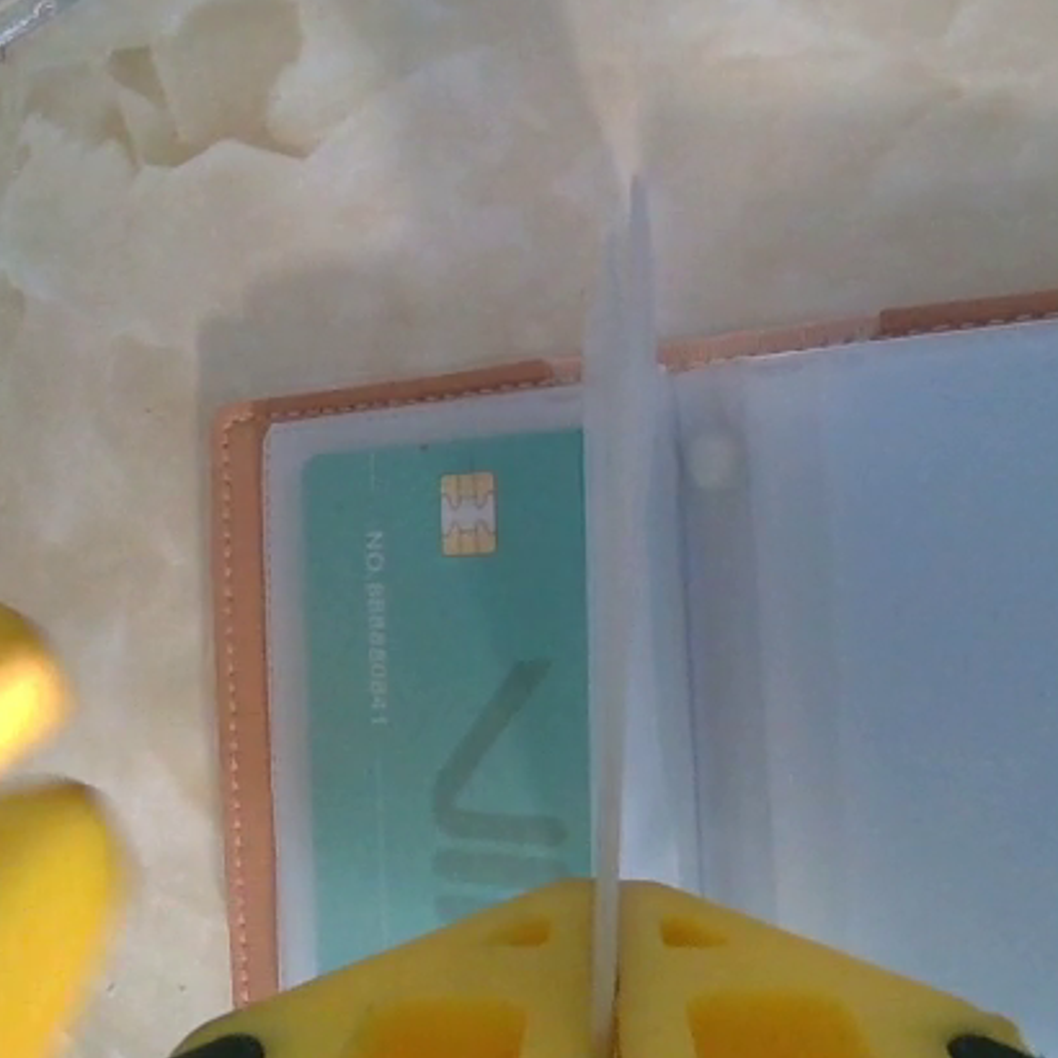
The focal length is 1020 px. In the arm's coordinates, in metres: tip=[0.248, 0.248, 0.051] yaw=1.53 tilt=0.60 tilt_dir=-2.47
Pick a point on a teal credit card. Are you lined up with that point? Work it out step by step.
Teal credit card: at (442, 548)
Where the gripper would land if it went straight down: (719, 835)
Offset right in the image ≈ -0.038 m
Offset up in the image ≈ 0.035 m
Image right, in the arm's axes = (cos(yaw), sin(yaw)) = (cos(1.53), sin(1.53)) = (0.041, 0.999)
Image up, in the arm's axes = (-sin(yaw), cos(yaw)) = (-0.999, 0.041)
Move = offset right · image right + offset up · image up = -0.038 · (0.041, 0.999) + 0.035 · (-0.999, 0.041) = (-0.037, -0.037) m
New position = tip + move = (0.248, 0.248) + (-0.037, -0.037) = (0.211, 0.211) m
Distance to move = √((-0.037)² + (-0.037)²) = 0.052 m
Lined up (within 0.02 m)? 0.052 ≥ 0.02, so no
